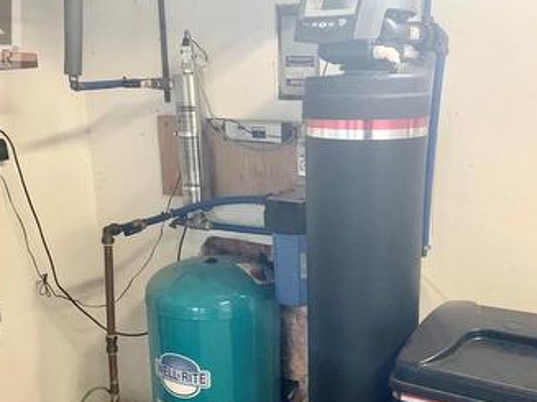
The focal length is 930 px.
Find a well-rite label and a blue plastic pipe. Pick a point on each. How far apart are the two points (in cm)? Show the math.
Well-rite label: at (181, 374), depth ~ 250.1 cm
Blue plastic pipe: at (184, 212), depth ~ 252.7 cm
Gap across the image ~ 44.0 cm
Depth gap = 252.7 - 250.1 = 2.6 cm
Total distance = sqrt(gap across the image**2 + depth gap**2) = sqrt(44.0**2 + 2.6**2) = 44.1 cm
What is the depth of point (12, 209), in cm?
262.1
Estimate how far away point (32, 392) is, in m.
2.782
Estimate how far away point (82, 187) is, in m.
2.854
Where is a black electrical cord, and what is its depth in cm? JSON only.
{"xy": [46, 245], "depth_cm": 275.3}
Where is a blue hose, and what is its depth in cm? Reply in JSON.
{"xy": [432, 150], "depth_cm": 229.6}
